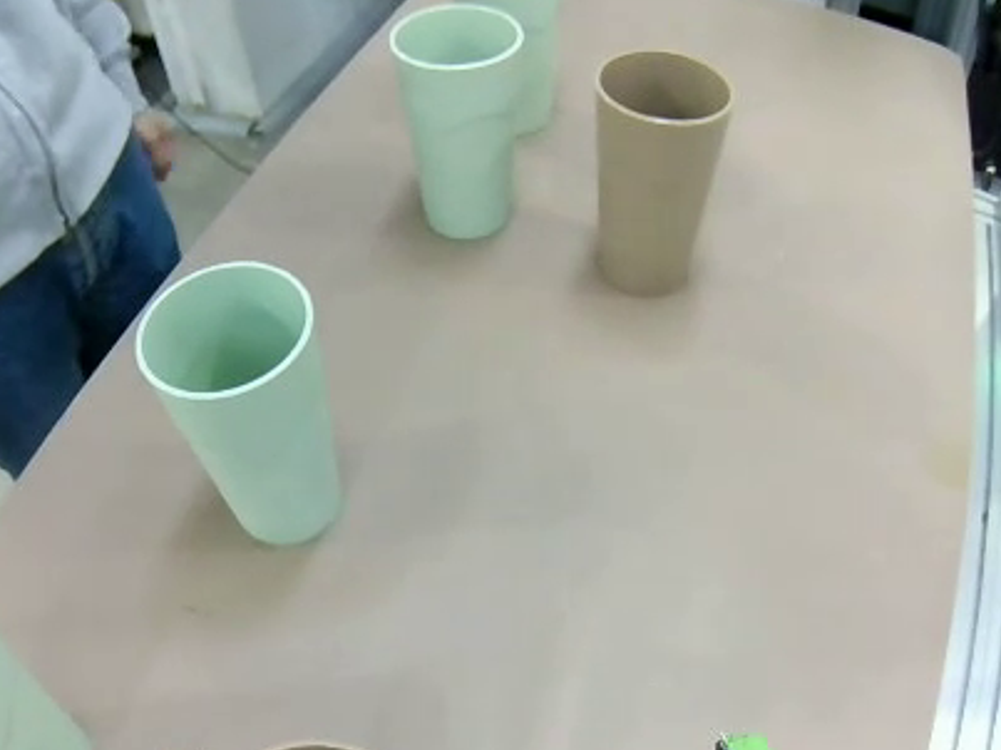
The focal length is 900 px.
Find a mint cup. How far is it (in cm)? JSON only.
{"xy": [229, 358], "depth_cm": 47.9}
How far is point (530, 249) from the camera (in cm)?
64.8
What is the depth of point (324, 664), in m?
0.50
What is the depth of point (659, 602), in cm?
49.2
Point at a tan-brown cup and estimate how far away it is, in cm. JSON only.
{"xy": [659, 177], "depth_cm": 50.9}
